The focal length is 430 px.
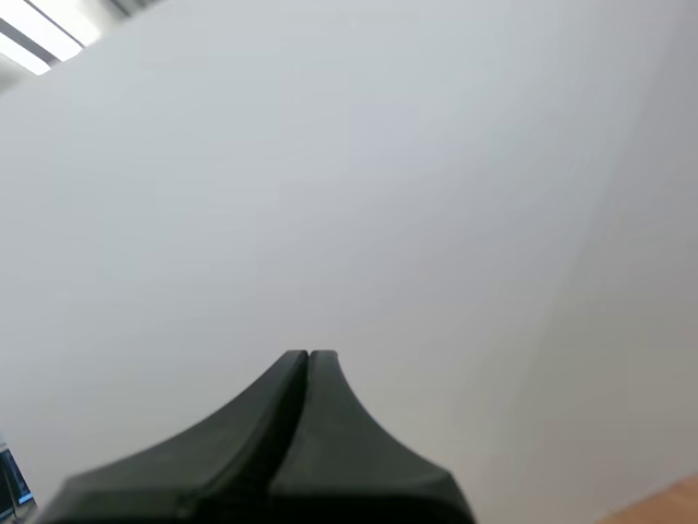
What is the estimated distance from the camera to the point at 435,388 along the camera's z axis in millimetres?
483

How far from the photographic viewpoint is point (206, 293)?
506mm

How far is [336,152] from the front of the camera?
19.64 inches

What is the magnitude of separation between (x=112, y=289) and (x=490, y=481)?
50.0 cm

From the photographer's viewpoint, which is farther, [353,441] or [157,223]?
[157,223]

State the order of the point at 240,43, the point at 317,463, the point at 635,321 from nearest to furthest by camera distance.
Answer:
the point at 317,463 < the point at 635,321 < the point at 240,43

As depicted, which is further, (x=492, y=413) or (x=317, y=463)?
(x=492, y=413)

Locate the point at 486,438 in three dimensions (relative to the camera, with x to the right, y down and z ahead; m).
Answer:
(0.148, 0.201, 0.478)

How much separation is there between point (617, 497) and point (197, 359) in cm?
50.1

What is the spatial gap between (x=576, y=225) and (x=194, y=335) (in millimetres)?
460

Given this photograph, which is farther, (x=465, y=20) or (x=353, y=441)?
(x=465, y=20)

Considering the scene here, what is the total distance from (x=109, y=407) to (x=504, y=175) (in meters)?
0.55

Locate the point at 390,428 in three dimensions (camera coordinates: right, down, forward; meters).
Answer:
(0.039, 0.192, 0.486)

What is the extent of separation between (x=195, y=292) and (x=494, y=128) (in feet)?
1.31

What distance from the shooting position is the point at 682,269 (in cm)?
46.6

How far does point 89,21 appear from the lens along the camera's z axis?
156.6 cm

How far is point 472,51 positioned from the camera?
0.49 meters

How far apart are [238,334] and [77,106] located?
0.35 meters

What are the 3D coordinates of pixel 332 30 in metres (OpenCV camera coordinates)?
(-0.030, -0.281, 0.512)

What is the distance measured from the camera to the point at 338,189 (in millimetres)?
496

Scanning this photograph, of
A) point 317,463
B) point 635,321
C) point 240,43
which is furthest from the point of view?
point 240,43

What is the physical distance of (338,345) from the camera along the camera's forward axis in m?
0.49

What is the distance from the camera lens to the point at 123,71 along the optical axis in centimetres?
52.6
